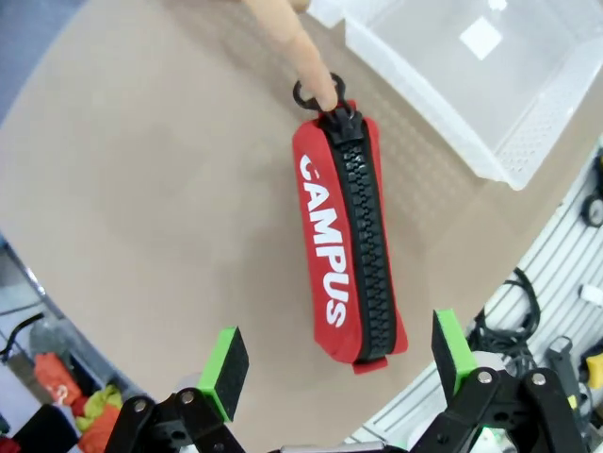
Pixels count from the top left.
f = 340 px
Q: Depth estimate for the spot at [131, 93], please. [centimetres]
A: 31.1 cm or so.
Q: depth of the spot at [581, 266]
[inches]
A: The spot at [581, 266] sits about 18.6 in away.
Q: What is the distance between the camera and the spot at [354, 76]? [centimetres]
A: Depth: 31.0 cm.
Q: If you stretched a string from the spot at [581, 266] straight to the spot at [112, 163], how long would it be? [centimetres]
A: My estimate is 73.9 cm.
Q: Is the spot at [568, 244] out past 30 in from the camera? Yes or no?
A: no
